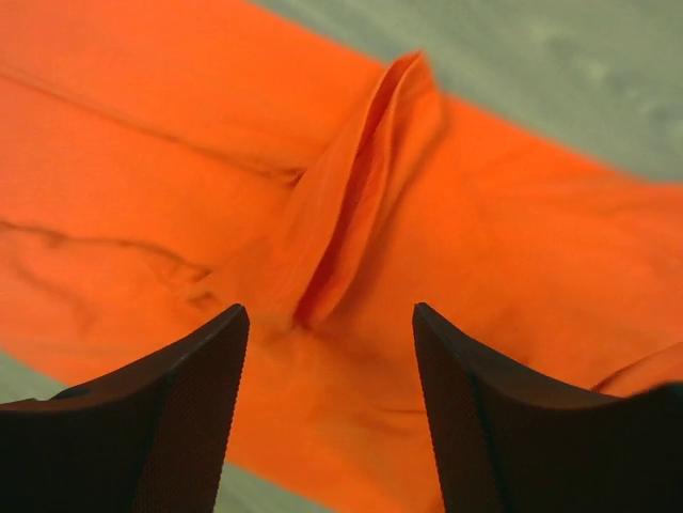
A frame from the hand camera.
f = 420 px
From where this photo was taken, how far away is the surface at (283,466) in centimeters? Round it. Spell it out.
Twenty-three centimetres

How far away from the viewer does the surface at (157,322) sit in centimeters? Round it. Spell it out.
Twenty-four centimetres

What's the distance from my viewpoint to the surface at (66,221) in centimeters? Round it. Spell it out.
Twenty-five centimetres

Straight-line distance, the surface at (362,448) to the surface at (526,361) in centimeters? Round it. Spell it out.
Ten centimetres

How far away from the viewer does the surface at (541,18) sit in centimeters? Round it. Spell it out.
Twenty-two centimetres

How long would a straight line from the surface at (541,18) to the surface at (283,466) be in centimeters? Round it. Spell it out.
Twenty-eight centimetres

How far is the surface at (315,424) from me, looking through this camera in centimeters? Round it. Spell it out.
Twenty-three centimetres

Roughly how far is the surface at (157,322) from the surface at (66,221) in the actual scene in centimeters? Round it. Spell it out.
Eight centimetres

